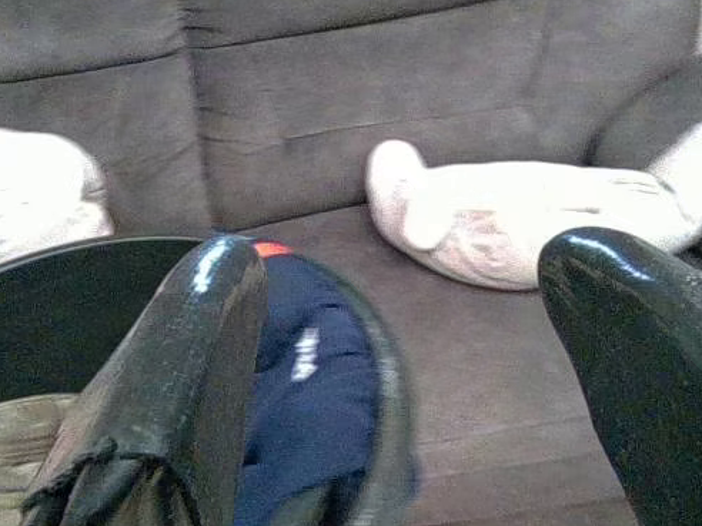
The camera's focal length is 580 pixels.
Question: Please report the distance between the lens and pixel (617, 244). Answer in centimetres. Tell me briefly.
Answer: The photo places pixel (617, 244) at a depth of 8.9 cm.

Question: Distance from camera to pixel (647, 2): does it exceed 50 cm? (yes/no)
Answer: Yes.

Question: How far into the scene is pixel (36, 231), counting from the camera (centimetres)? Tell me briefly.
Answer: Pixel (36, 231) sits 79.7 cm from the camera.

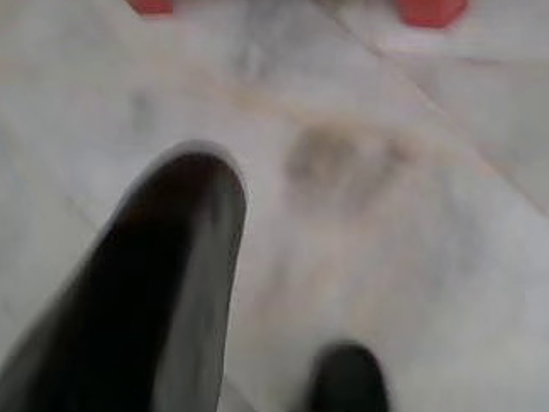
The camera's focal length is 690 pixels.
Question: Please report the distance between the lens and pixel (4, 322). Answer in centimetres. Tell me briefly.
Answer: The photo places pixel (4, 322) at a depth of 71.1 cm.

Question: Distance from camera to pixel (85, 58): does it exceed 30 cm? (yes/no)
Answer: Yes.

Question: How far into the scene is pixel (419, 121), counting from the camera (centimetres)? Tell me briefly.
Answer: Pixel (419, 121) sits 64.4 cm from the camera.

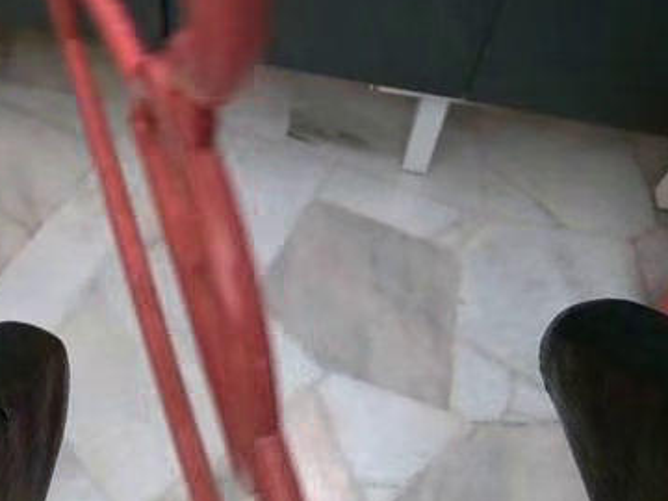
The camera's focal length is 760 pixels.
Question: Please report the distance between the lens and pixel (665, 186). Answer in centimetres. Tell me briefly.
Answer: The photo places pixel (665, 186) at a depth of 115.2 cm.

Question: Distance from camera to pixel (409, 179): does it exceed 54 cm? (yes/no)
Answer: Yes.

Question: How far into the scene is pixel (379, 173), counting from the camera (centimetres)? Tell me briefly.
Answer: Pixel (379, 173) sits 113.3 cm from the camera.

